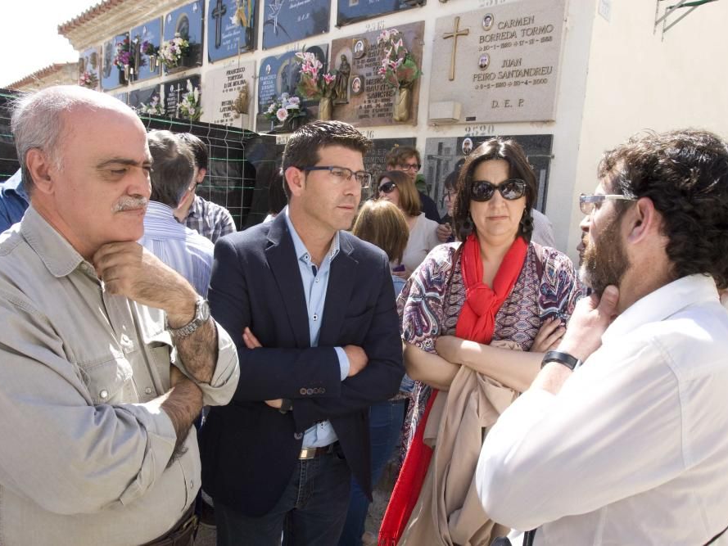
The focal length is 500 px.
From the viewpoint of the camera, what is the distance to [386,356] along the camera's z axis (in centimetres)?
192

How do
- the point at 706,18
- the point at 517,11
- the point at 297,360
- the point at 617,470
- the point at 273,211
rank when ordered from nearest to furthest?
the point at 617,470 → the point at 297,360 → the point at 273,211 → the point at 517,11 → the point at 706,18

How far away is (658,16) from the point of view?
17.5 feet

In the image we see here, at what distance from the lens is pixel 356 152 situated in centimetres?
208

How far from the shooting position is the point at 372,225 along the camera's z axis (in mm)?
2917

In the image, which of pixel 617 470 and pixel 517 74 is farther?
pixel 517 74

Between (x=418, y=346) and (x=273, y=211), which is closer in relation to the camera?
(x=418, y=346)

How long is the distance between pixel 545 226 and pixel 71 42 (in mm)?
13286

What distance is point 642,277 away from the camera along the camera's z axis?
4.22ft

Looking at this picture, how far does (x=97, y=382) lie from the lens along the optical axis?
1.15 m

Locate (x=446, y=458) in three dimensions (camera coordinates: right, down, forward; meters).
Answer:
(0.31, 0.70, 1.91)

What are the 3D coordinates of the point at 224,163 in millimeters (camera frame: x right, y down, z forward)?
(-1418, -1115, 5062)

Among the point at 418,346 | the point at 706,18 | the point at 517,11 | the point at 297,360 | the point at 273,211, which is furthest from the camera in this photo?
the point at 706,18

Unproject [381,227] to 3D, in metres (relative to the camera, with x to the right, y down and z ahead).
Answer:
(0.10, -0.27, 2.92)

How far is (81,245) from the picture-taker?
1.26m

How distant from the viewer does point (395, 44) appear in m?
5.54

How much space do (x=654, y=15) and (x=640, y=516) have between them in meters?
5.82

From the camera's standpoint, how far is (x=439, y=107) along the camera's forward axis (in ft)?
17.0

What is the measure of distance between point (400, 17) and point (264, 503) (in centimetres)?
547

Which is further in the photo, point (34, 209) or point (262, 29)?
point (262, 29)

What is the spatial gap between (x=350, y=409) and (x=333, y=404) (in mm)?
78

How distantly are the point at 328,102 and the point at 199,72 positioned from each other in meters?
3.80

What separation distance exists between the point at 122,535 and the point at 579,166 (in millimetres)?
4527
